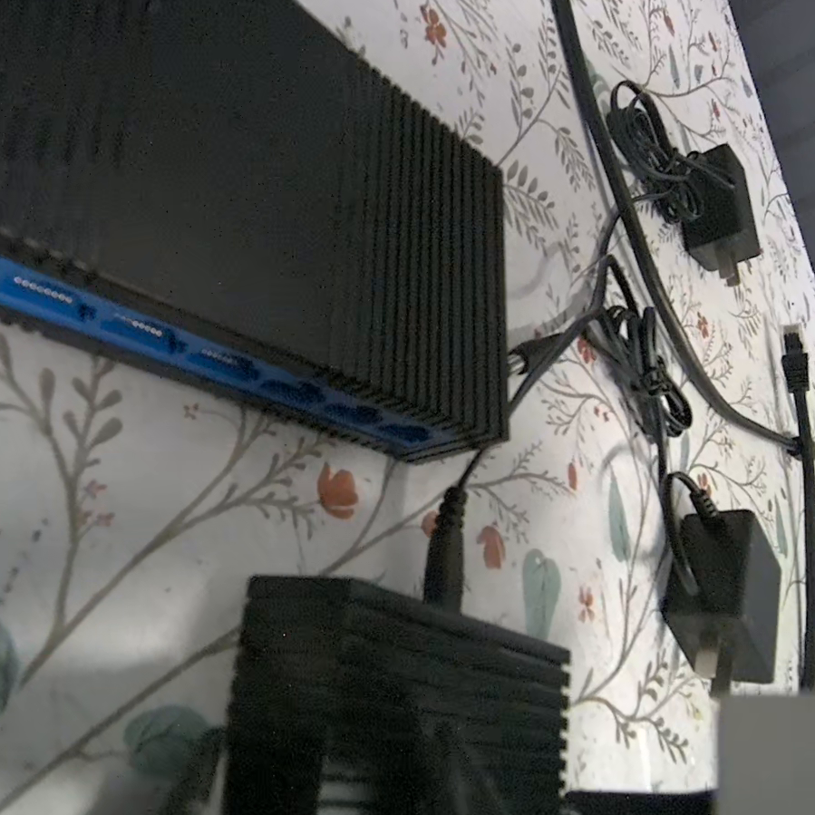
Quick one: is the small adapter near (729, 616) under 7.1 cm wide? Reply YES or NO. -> YES
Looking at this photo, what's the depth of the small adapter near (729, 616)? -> 208 mm
